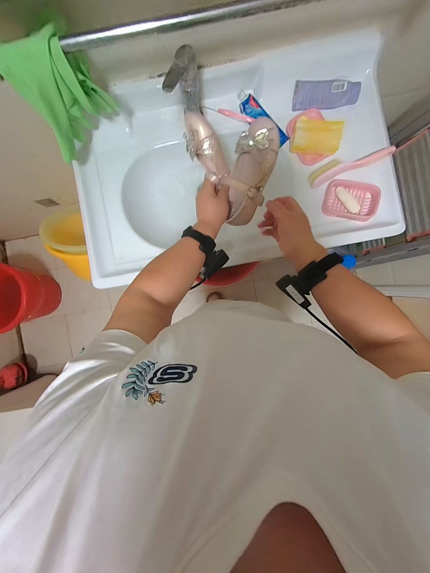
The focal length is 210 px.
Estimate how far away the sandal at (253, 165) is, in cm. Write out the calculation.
Endpoints: (265, 117), (235, 226)
True span: about 23.0 cm
Span in the image = sqrt((265 - 235)^2 + (226 - 117)^2) = 113 px
Depth = focal length * true span / span in the image = 210 * 23.0 / 113 = 42.7 cm
